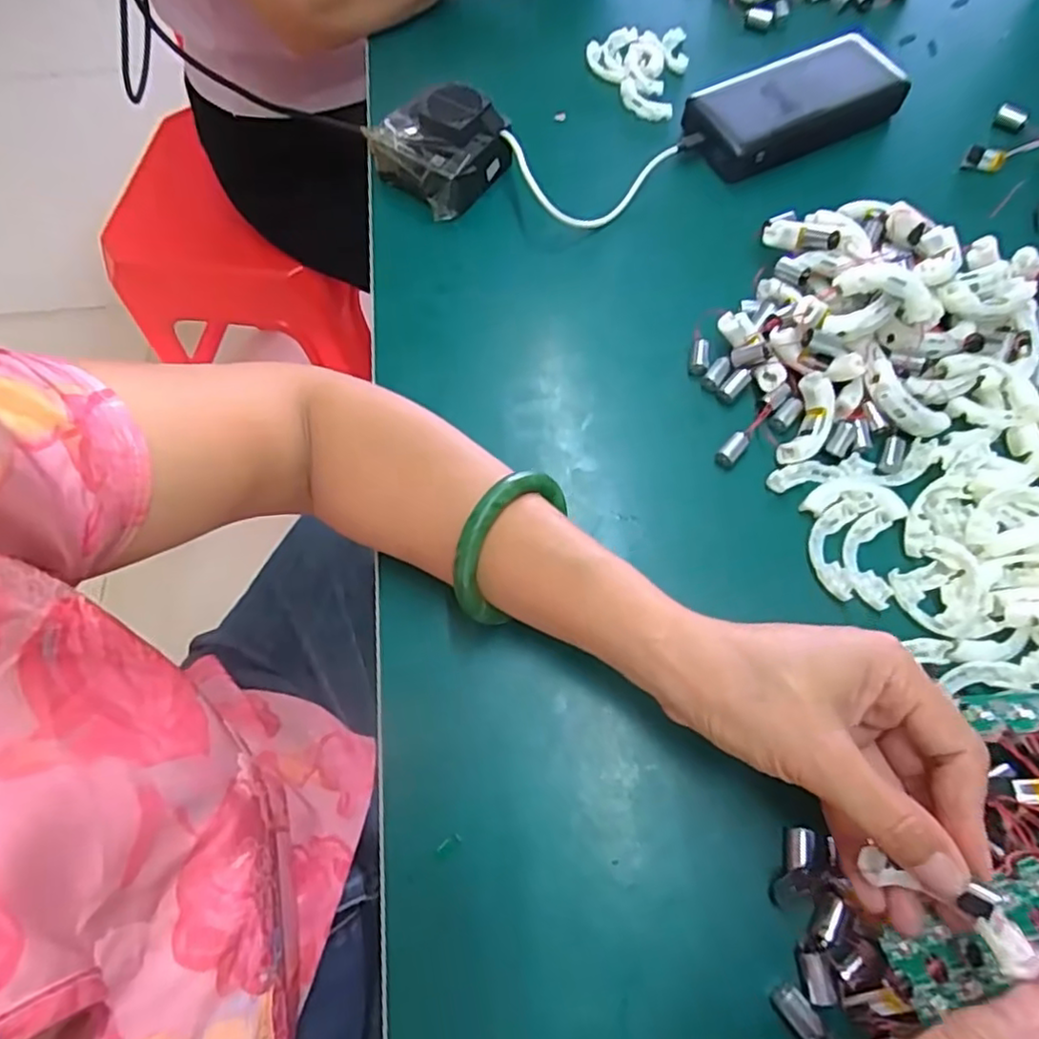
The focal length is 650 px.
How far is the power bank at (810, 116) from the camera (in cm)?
47.6
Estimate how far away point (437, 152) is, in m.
0.431
